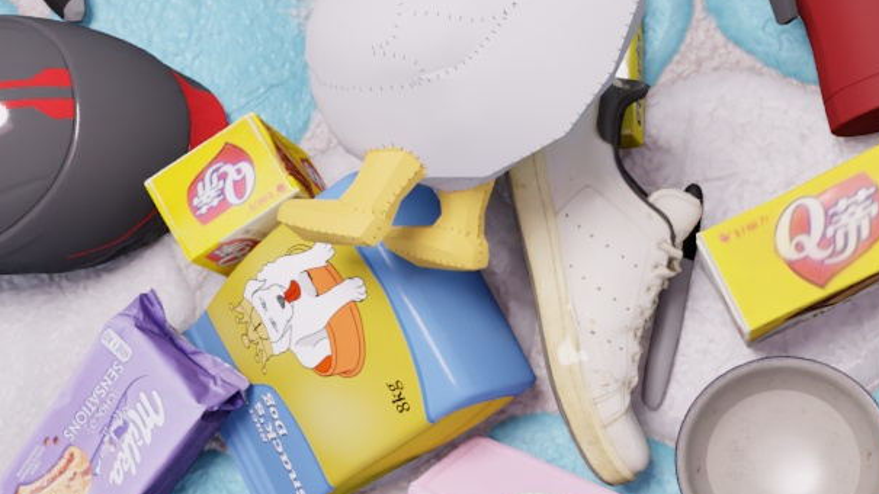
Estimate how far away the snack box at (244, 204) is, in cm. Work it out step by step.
Endpoints: (174, 238), (304, 151)
Real size ≈ 9.9 cm
Size in pixels = √((304 − 174)² + (238 − 151)²) = 156 px
Focal length ≈ 1330 px
Depth = focal length × real size / size in pixels = 1330 × 9.9 / 156 = 84.4 cm
